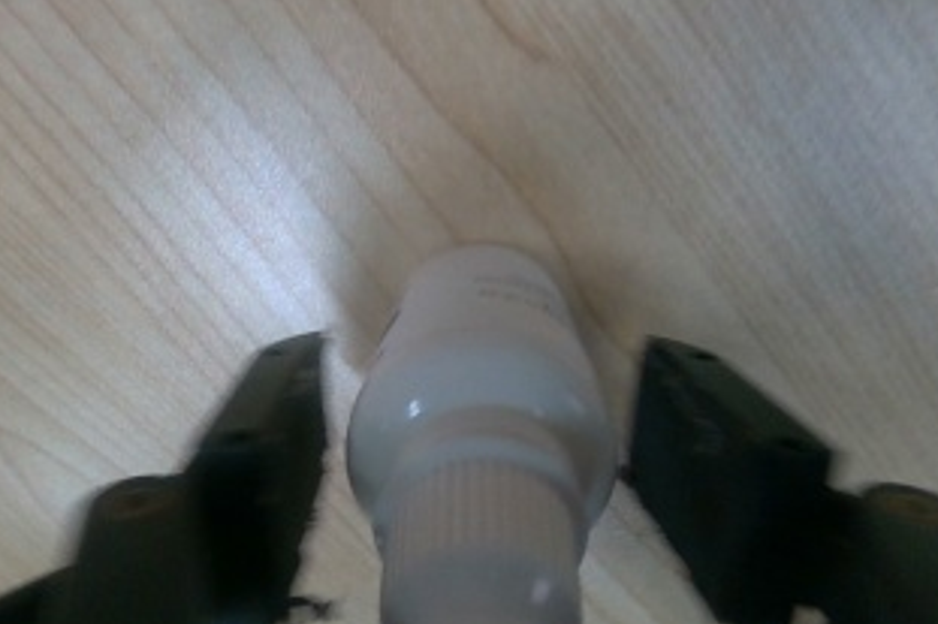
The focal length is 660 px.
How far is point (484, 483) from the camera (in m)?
0.063
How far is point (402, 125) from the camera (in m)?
0.107
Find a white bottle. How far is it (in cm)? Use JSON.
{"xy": [481, 447], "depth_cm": 6.6}
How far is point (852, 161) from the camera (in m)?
0.103
